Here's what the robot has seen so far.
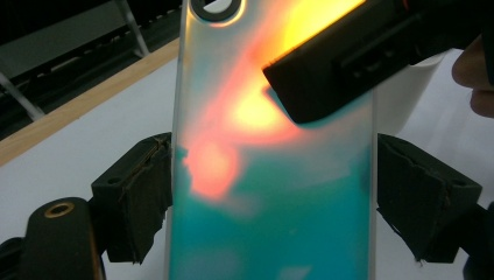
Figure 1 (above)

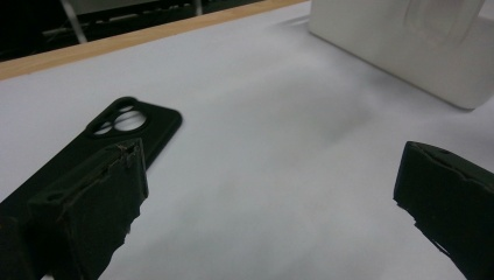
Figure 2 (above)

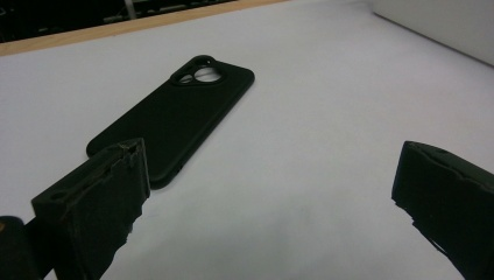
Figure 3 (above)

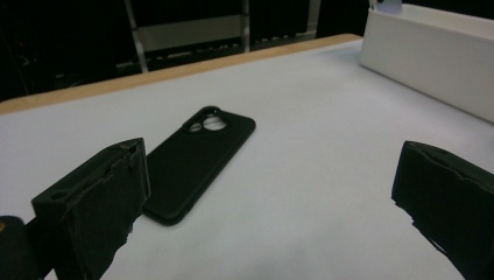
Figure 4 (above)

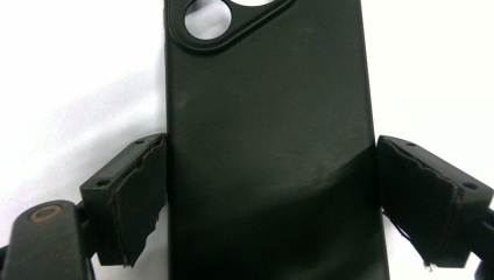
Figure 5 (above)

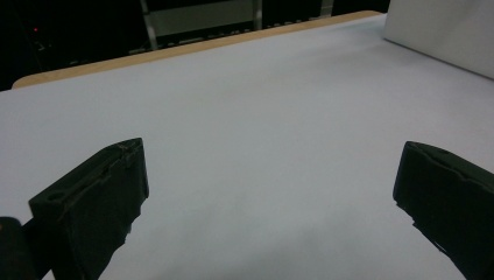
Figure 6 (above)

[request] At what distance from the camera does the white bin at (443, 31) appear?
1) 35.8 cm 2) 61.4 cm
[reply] 1
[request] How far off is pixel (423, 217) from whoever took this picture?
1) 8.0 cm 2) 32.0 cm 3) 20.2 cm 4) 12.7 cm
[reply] 1
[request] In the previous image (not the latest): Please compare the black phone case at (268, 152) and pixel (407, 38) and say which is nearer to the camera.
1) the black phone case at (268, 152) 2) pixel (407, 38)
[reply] 1
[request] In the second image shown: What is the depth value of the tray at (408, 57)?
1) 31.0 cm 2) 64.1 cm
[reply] 1
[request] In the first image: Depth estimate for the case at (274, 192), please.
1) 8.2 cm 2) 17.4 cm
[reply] 1
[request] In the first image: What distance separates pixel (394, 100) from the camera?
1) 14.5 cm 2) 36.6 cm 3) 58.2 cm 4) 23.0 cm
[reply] 4
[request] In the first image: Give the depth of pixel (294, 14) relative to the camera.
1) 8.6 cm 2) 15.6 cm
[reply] 1
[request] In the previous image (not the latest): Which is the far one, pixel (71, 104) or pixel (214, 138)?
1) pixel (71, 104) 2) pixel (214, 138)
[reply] 1
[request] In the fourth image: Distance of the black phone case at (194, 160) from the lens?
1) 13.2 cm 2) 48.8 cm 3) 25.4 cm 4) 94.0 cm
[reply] 3
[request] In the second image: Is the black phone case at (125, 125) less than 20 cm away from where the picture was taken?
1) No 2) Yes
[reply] 1
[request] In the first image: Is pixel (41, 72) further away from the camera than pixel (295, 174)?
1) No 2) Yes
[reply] 2
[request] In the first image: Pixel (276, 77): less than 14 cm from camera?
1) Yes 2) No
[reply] 1
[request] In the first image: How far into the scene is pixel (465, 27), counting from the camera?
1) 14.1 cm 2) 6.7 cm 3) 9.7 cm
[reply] 2
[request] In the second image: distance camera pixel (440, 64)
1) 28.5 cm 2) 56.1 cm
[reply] 1
